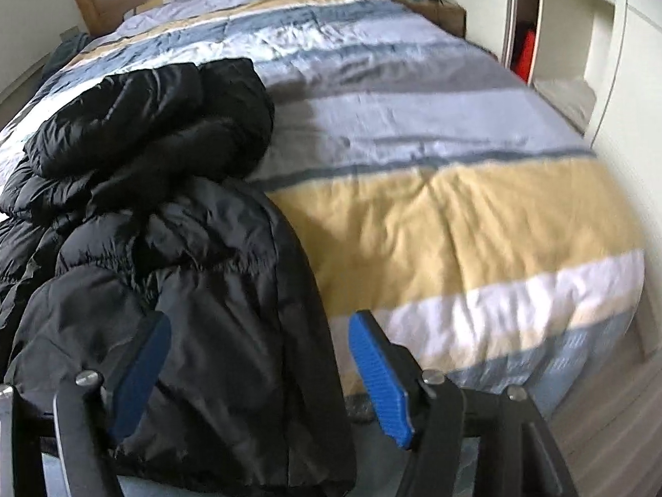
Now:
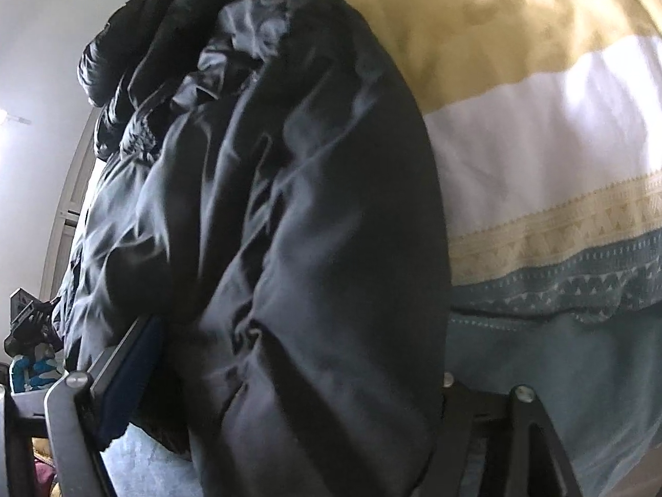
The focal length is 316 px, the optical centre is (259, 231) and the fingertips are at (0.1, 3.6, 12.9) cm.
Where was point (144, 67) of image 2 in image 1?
[116, 185]
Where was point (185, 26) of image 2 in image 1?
[165, 170]
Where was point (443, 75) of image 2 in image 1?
[332, 297]
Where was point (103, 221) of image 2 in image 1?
[82, 320]
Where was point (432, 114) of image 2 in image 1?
[330, 319]
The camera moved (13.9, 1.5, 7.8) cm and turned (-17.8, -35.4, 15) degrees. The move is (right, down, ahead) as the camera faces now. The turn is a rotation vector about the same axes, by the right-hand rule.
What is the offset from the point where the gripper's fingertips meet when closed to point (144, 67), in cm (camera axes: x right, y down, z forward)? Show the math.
In image 1: (116, 185)
Lens distortion: significant, but it mostly cancels in the depth
With the camera's turn undone = (116, 185) rotated by (17.8, 35.4, -15) degrees = (297, 98)
Shift in x = 297 − 144 = 153 px
Pixels from centre = 297 − 259 = 38 px
Depth = (focal length × move right − pixels from centre × move ahead) / shift = (316 × 13.9 − 38 × 7.8) / 153 = (4392.4 − 296.4) / 153 = 4096 / 153 = 26.8 cm
Right of the camera ≈ -11.3 cm
Down from the camera ≈ -16.2 cm
From the fingertips = (right, down, depth) − fingertips = (-11.3, -16.2, 26.8) − (0.1, 3.6, 12.9) = (-11.4, -19.8, 13.9) cm
Between the fingers? no
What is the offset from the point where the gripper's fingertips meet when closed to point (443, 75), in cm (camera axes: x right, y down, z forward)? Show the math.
In image 1: (332, 297)
Lens distortion: too large to triangulate
Depth by eye ≈ 11.1 cm
Right of the camera ≈ 8.3 cm
Down from the camera ≈ -7.0 cm
From the fingertips = (right, down, depth) − fingertips = (8.3, -7.0, 11.1) − (0.1, 3.6, 12.9) = (8.2, -10.6, -1.8) cm
Between the fingers? no
